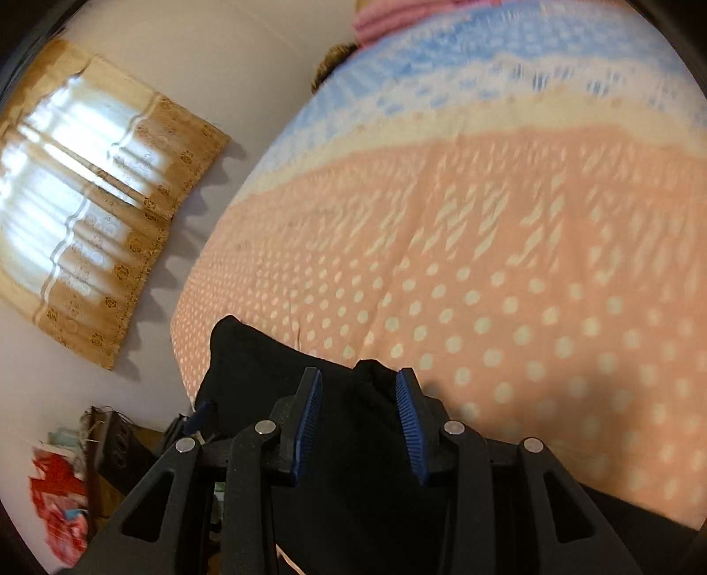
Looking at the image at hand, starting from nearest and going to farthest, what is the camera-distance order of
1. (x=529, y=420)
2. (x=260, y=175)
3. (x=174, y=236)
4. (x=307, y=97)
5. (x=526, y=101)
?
1. (x=529, y=420)
2. (x=526, y=101)
3. (x=260, y=175)
4. (x=174, y=236)
5. (x=307, y=97)

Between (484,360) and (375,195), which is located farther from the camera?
(375,195)

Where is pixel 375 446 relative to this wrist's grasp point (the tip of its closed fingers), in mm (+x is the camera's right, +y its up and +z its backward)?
(10, -37, 1)

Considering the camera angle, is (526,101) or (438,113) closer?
(526,101)

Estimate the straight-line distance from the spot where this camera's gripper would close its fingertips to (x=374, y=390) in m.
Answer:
0.031

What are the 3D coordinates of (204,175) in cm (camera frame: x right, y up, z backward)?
(-88.2, 75.1, -128.3)

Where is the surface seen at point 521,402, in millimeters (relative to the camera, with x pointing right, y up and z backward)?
(82, -48, -110)

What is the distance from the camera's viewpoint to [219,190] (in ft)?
4.520

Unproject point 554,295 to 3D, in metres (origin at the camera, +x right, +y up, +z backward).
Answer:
(0.108, 0.005, -0.119)

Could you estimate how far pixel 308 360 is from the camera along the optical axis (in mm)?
202

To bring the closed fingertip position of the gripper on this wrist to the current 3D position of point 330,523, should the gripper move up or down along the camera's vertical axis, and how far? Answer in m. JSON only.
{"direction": "down", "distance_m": 0.087}

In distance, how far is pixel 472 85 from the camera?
9.69 inches

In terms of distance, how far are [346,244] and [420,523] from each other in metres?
0.239

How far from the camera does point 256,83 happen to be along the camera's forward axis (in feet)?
4.196

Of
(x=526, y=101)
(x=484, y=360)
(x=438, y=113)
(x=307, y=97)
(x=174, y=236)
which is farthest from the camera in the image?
(x=307, y=97)

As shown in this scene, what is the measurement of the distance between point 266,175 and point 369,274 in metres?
0.506

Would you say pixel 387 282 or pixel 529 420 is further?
pixel 387 282

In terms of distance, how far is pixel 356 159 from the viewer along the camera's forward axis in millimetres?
323

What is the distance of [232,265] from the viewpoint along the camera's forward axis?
17.46 inches

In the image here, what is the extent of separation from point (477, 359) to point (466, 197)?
12.7 centimetres

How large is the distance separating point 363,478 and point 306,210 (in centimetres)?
32.1

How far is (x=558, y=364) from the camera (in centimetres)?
10.4

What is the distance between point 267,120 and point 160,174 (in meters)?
0.787

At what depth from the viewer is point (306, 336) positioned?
244mm

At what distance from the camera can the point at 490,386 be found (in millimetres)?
124

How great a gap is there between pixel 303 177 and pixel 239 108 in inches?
58.76

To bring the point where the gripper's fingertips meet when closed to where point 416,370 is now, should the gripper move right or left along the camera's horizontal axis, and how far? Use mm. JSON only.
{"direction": "right", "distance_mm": 36}
